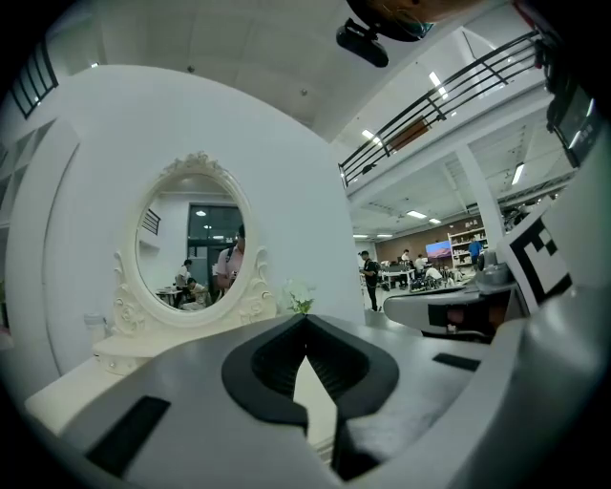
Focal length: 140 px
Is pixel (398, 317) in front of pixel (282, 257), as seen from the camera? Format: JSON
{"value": true}

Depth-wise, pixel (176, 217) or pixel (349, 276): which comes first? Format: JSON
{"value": "pixel (176, 217)"}

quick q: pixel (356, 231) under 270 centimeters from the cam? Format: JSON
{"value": false}

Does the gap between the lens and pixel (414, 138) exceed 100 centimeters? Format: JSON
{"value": true}

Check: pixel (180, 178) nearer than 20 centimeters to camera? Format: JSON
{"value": false}

